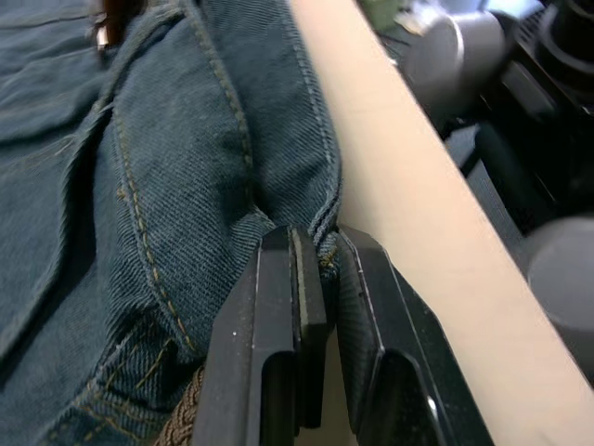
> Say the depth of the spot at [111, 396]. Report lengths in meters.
Around 0.082 meters.
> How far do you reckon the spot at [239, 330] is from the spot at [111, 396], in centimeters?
Approximately 4.2 centimeters.
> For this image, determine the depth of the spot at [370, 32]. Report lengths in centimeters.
Looks like 14.8 centimeters.
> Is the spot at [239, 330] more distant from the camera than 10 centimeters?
No.
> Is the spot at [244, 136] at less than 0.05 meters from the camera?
No.
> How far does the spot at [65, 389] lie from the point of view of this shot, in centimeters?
It's about 9.2 centimeters away.
